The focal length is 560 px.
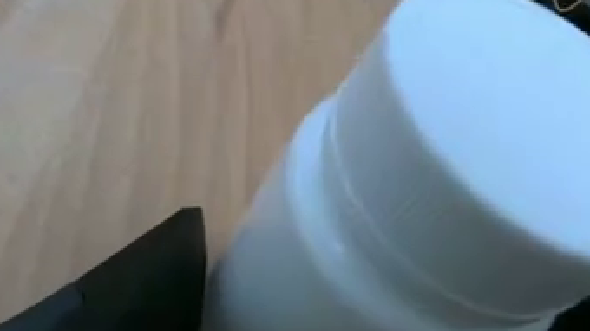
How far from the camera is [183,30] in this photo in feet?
0.443

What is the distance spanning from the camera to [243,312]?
86 millimetres

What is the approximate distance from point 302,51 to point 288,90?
1.5cm

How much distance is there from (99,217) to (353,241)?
0.199ft

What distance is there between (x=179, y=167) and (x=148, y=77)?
0.077 feet

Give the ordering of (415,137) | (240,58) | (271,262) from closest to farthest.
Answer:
1. (415,137)
2. (271,262)
3. (240,58)

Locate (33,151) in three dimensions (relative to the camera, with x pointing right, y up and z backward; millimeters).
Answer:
(-50, 3, -107)

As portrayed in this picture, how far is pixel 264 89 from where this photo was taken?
135 millimetres

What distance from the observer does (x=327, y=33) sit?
0.152 metres

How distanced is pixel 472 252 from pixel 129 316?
0.136 ft

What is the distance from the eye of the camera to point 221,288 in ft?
0.312

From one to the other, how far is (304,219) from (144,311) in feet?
0.084

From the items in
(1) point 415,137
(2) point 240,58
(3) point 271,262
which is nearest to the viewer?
(1) point 415,137

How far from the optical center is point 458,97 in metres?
0.055

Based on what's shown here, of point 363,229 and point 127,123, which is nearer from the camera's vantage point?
point 363,229

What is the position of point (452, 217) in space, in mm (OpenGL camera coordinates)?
(14, -5, -52)

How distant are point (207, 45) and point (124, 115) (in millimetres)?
29

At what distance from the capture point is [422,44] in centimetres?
5.8

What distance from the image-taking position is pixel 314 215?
66mm

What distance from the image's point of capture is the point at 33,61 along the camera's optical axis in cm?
11.6

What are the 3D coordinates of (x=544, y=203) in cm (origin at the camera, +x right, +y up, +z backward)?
(2.2, -0.3, -5.1)
